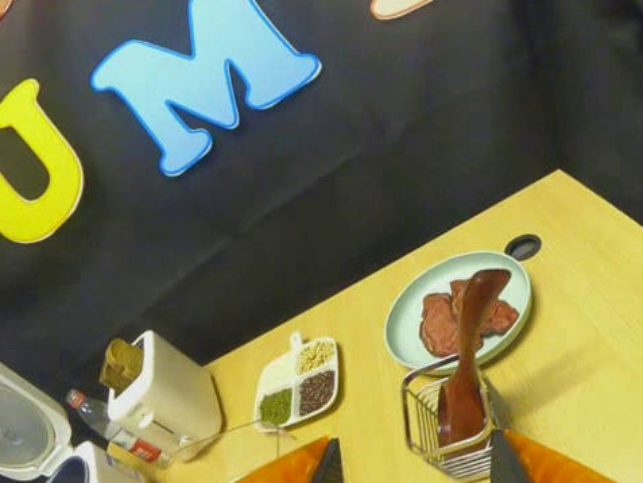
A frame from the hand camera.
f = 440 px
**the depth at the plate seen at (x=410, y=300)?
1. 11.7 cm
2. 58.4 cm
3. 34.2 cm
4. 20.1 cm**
2. 58.4 cm

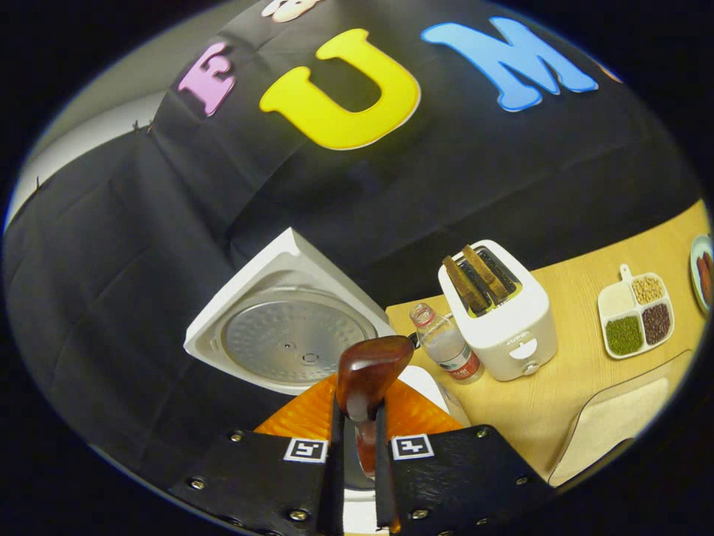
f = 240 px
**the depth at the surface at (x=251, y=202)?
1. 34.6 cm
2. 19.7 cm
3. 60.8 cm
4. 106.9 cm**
3. 60.8 cm

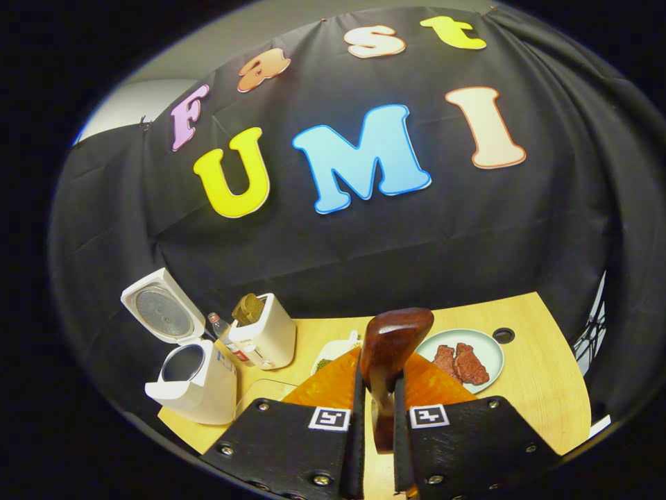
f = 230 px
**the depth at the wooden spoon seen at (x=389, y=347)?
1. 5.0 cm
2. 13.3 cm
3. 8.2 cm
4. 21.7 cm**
3. 8.2 cm

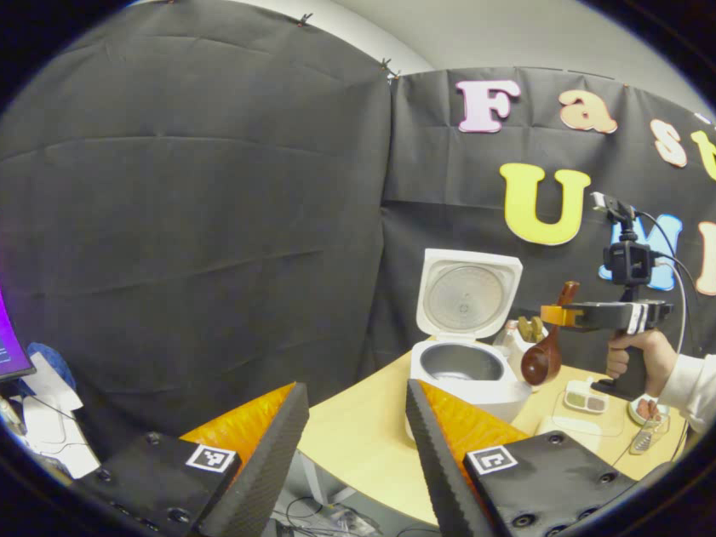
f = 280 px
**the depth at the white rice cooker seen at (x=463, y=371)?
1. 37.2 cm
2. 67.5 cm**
2. 67.5 cm

